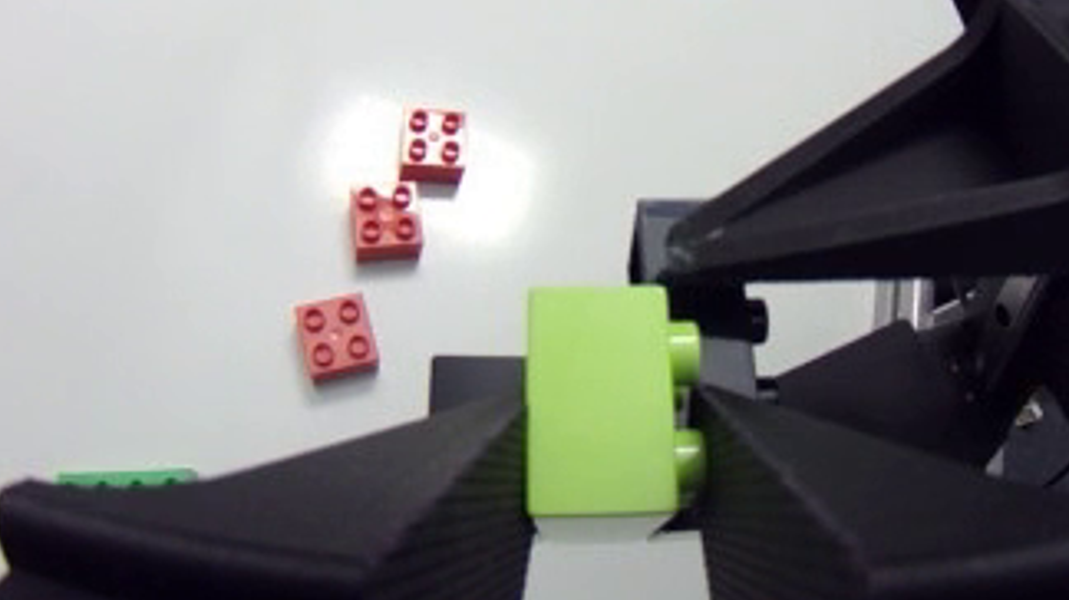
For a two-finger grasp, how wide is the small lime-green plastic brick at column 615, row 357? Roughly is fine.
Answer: Edge to edge, the small lime-green plastic brick at column 615, row 357 spans 2 centimeters.
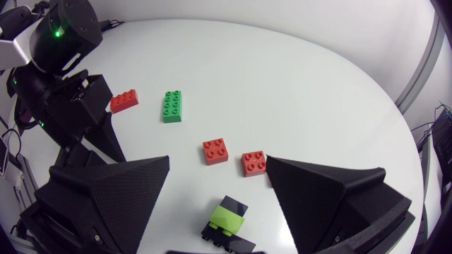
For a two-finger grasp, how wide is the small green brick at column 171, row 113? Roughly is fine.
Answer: Edge to edge, the small green brick at column 171, row 113 spans 3 centimeters.
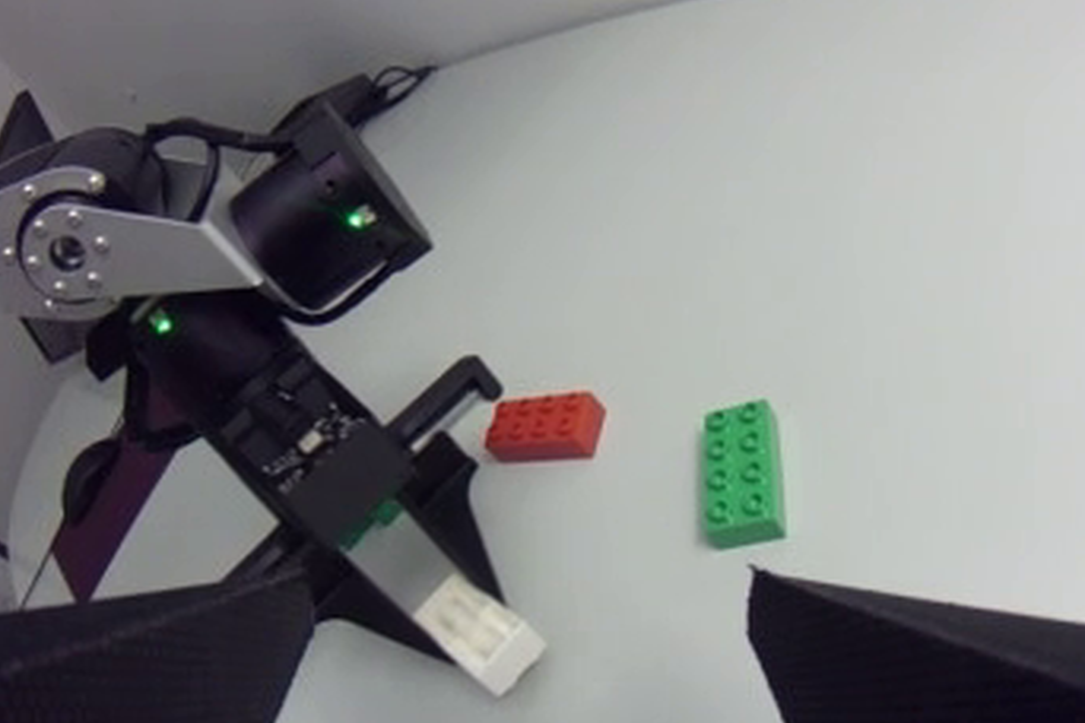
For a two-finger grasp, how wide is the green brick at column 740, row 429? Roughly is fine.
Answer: Edge to edge, the green brick at column 740, row 429 spans 3 centimeters.
